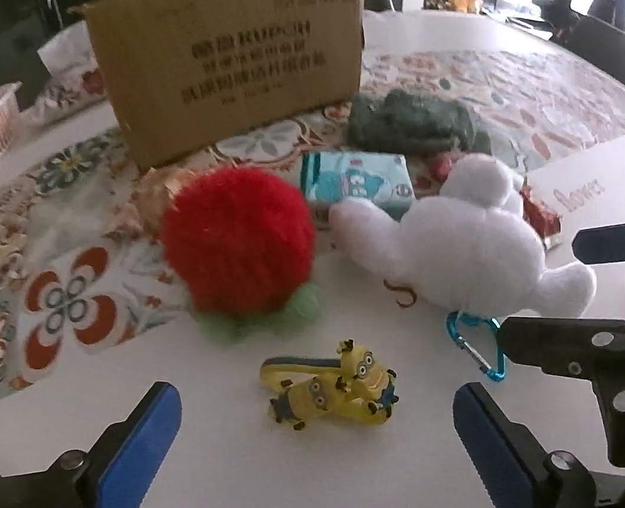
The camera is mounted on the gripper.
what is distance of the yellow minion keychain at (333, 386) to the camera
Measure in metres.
0.127 metres
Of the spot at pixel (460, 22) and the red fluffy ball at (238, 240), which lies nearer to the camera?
the red fluffy ball at (238, 240)
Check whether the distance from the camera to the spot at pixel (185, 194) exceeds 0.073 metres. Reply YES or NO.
YES
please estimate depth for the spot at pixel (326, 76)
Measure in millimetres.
313 millimetres
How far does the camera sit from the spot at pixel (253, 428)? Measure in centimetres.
15.1 centimetres
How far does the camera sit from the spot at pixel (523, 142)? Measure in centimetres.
31.0 centimetres
